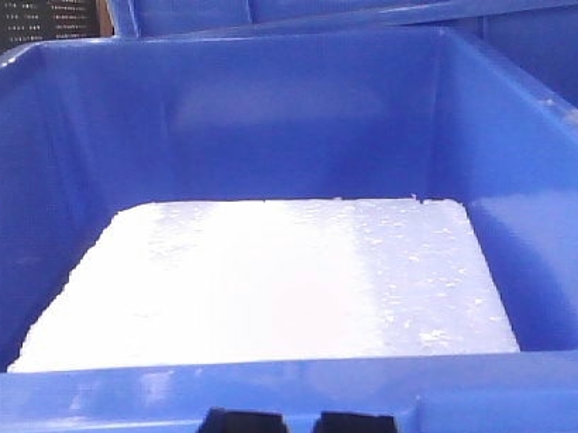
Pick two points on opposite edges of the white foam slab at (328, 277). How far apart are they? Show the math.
Actual span ≈ 24.1 cm
Opposite edges: (65, 288), (489, 271)
Span in pixels = √((489 − 65)² + (288 − 271)²) = 424 px
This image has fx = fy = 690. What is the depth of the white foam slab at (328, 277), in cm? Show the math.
Depth = focal length × actual span / span in pixels = 690 × 24.1 / 424 = 39.2 cm
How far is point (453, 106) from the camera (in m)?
0.522
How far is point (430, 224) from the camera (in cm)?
44.6
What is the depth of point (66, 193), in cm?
58.2
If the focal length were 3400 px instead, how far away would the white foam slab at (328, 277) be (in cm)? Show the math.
Depth = focal length × actual span / span in pixels = 3400 × 24.1 / 424 = 193.3 cm
